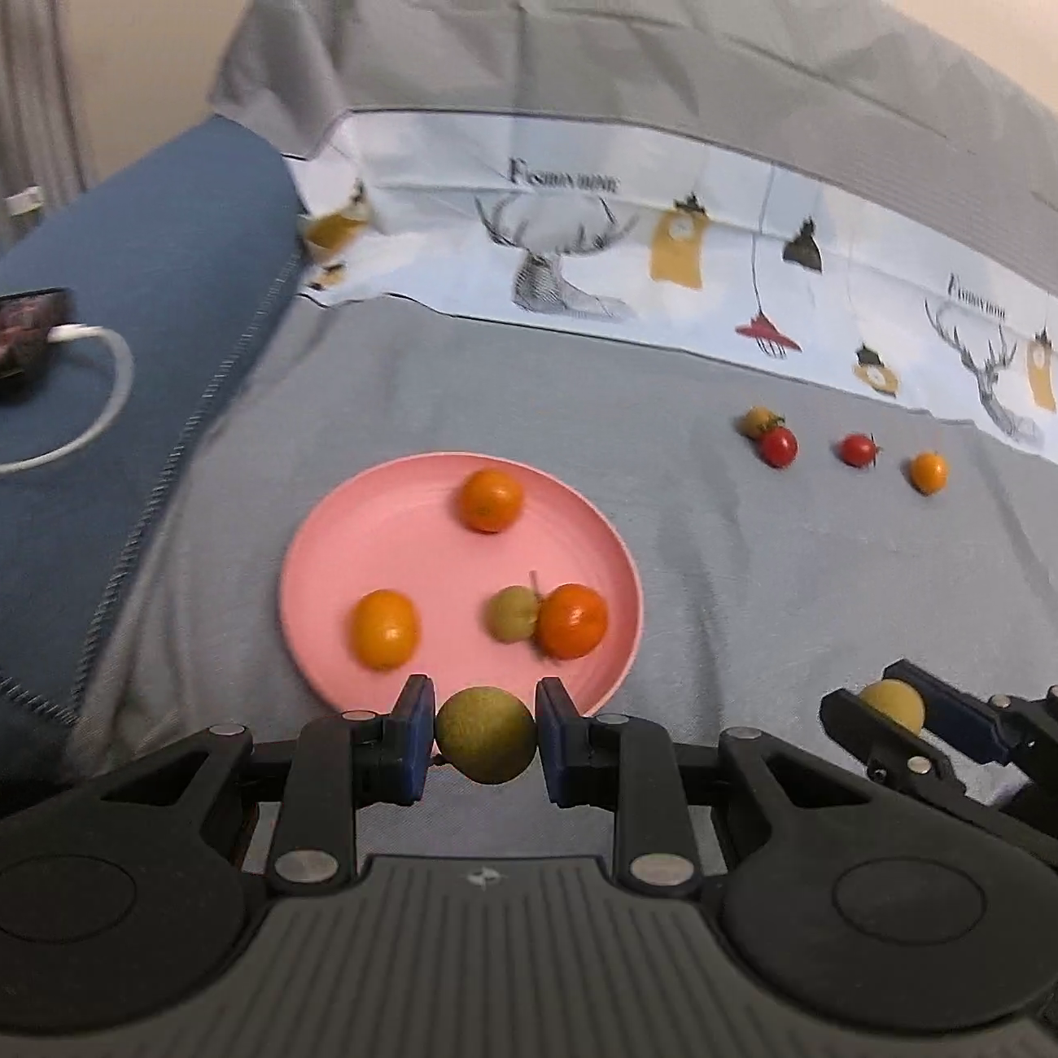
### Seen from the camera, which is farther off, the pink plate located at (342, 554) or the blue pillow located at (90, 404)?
The pink plate

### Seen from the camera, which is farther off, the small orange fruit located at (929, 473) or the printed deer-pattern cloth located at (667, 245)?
The printed deer-pattern cloth

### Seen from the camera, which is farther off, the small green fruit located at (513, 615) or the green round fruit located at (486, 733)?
The small green fruit

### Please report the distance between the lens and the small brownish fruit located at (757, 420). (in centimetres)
Approx. 45.4 centimetres

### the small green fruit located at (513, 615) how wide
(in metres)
Approx. 0.029 metres

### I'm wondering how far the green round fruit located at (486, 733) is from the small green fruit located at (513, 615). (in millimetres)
Approx. 192 millimetres

